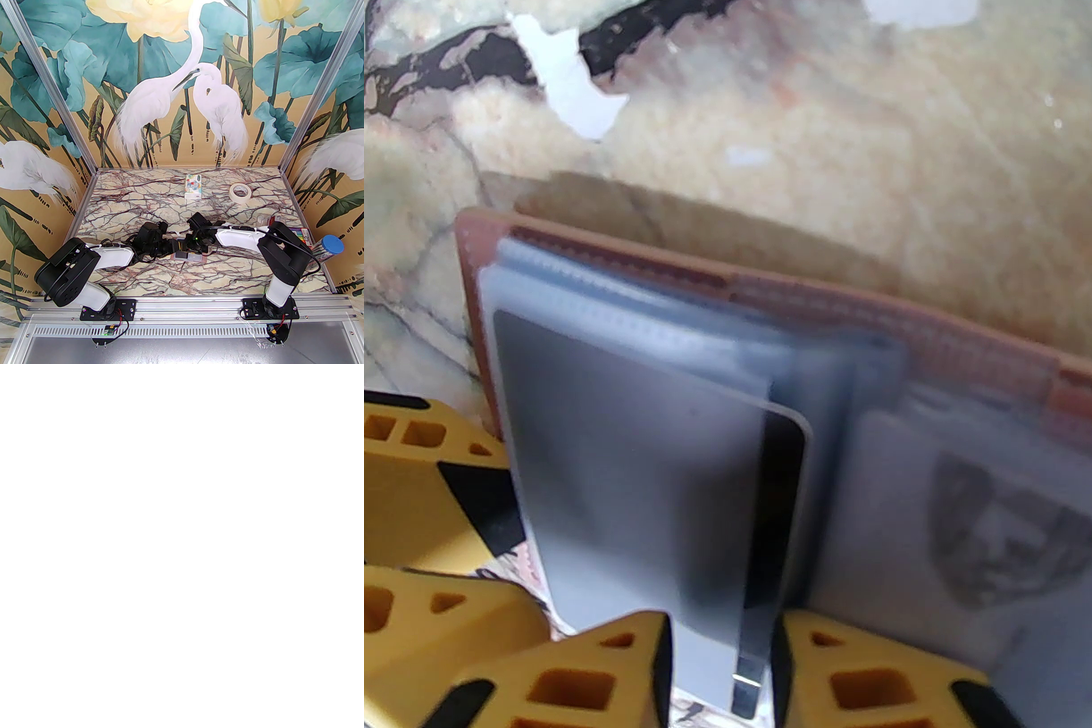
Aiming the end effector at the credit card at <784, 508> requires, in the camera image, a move up.
